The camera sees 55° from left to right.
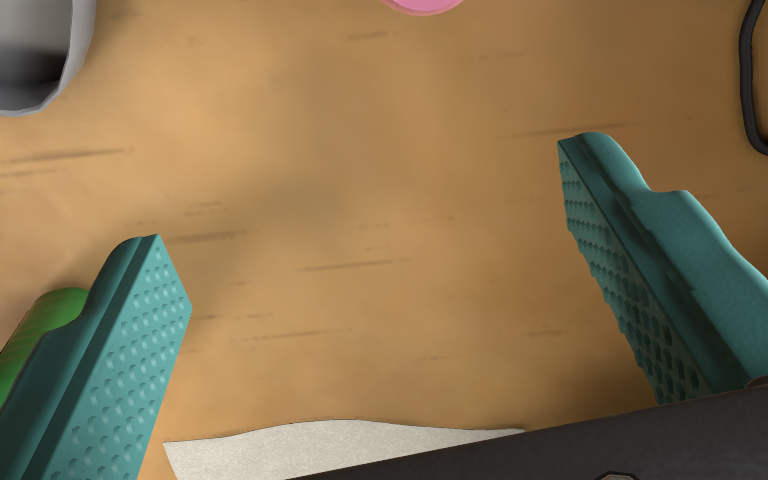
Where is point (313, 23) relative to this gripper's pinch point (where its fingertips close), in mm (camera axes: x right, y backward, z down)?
(-31, -209, -104)

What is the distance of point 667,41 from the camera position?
372 millimetres

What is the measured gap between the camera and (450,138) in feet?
1.297

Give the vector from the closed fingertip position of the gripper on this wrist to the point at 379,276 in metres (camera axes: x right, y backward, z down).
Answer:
(0.001, -0.286, 0.024)

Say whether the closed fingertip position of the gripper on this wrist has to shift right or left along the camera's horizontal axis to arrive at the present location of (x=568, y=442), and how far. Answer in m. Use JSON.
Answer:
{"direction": "right", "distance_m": 0.020}

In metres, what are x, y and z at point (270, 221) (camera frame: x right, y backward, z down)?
(-0.064, -0.417, -0.011)

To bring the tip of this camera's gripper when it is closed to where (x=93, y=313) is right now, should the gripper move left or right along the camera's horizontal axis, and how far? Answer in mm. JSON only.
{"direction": "left", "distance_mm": 46}

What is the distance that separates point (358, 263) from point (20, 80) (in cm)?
20.3

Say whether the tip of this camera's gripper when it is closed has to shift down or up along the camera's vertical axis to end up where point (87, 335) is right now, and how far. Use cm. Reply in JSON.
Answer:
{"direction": "down", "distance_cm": 1.8}

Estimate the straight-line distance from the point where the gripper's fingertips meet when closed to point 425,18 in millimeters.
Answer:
237

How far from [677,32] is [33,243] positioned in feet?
1.205

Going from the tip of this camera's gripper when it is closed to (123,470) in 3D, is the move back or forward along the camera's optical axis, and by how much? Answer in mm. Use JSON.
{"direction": "back", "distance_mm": 37}

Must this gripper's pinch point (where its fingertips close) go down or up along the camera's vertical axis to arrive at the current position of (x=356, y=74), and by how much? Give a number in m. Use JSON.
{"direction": "up", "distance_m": 0.082}

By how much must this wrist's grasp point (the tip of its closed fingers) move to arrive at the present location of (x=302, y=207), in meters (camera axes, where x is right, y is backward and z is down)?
(-0.042, -0.261, -0.016)

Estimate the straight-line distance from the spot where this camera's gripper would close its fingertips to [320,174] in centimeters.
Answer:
25.5

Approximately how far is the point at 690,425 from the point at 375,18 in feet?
1.071

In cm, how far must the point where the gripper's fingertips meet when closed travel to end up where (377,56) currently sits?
23.7

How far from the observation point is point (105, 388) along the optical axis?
115 mm

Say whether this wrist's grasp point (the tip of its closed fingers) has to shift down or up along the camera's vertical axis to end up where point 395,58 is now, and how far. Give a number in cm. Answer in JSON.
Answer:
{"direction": "up", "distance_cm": 9.0}

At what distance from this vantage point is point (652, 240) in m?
0.106
